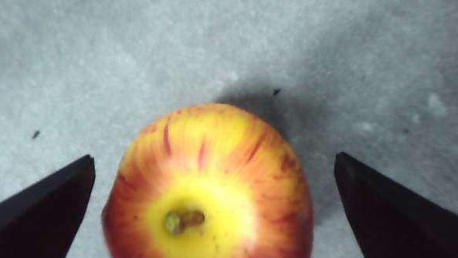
In this image, the depth of the apple is roughly 0.101 m.
